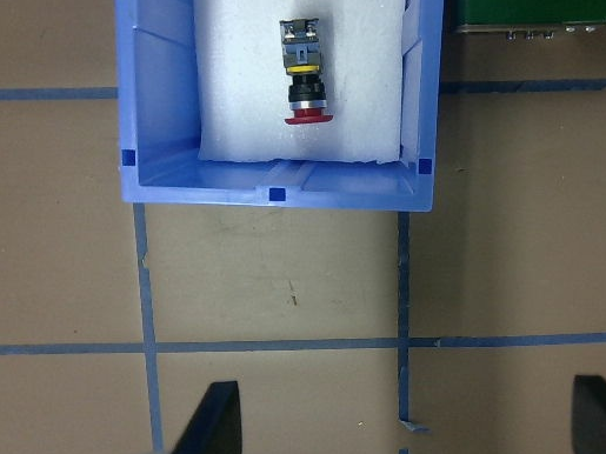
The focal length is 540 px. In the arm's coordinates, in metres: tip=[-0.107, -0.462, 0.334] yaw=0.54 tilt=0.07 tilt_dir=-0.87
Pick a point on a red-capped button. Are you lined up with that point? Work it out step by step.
Red-capped button: pixel (303, 91)
Spot straight below the gripper: (369, 196)
Error right in the picture ≈ -0.052 m
Error up in the picture ≈ 0.094 m
Picture right, in the arm's axes = (cos(yaw), sin(yaw)) = (cos(0.54), sin(0.54)) = (0.858, 0.514)
Picture up, in the arm's axes = (-sin(yaw), cos(yaw)) = (-0.514, 0.858)
Move = error right × picture right + error up × picture up = -0.052 × (0.858, 0.514) + 0.094 × (-0.514, 0.858) = (-0.093, 0.054) m
New position = tip + move = (-0.107, -0.462) + (-0.093, 0.054) = (-0.200, -0.408) m
Distance to move = √((-0.093)² + 0.054²) = 0.108 m
Lined up (within 0.02 m)? 0.108 ≥ 0.02, so no
